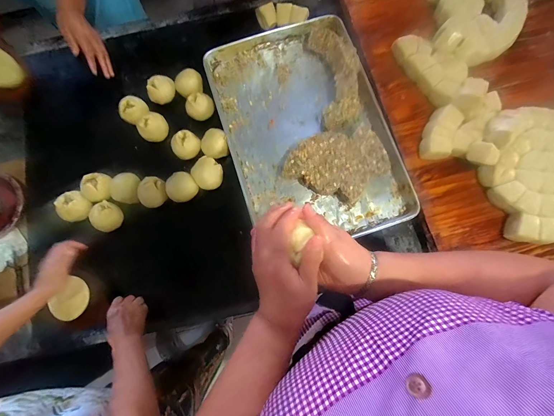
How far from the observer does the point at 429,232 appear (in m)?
0.631

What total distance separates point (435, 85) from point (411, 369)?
2.322 feet

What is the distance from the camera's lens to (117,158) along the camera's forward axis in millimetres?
752

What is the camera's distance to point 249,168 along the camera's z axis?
0.712 meters

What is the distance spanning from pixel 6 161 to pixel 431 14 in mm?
1274

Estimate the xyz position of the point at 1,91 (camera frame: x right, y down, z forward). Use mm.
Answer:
(-654, -275, 634)

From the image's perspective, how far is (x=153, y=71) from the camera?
80.9 cm

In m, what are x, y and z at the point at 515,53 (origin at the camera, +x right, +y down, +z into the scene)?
(0.667, -0.431, 0.744)

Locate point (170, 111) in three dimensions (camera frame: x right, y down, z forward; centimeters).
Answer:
(-31.9, -28.8, 79.8)

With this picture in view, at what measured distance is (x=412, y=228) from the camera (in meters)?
0.687

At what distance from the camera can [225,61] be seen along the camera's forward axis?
0.764 meters

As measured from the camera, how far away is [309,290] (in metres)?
0.296

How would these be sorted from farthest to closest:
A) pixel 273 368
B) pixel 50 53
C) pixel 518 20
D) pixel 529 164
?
1. pixel 50 53
2. pixel 518 20
3. pixel 529 164
4. pixel 273 368

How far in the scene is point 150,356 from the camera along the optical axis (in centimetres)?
122.0

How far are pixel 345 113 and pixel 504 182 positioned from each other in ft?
1.340

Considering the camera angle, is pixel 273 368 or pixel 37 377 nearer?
pixel 273 368

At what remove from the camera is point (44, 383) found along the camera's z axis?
0.736m

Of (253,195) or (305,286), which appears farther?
(253,195)

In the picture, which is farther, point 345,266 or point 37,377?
point 37,377

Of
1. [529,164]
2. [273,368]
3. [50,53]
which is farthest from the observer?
[50,53]

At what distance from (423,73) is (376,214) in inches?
15.16

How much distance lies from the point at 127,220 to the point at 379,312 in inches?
27.30

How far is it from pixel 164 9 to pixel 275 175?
1.262 meters
